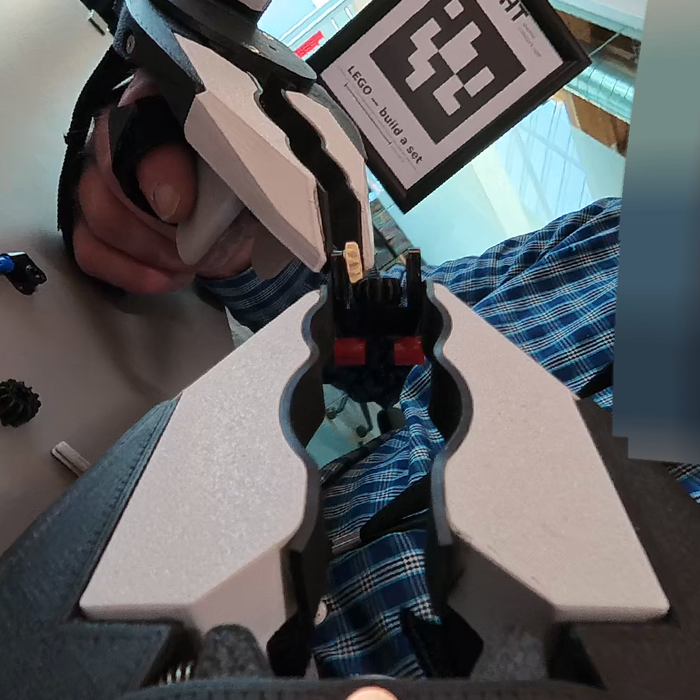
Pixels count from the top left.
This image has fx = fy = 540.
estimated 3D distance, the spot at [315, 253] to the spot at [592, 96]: 164.5 inches
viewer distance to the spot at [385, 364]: 5.8 inches
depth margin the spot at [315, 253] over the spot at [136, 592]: 3.3 inches
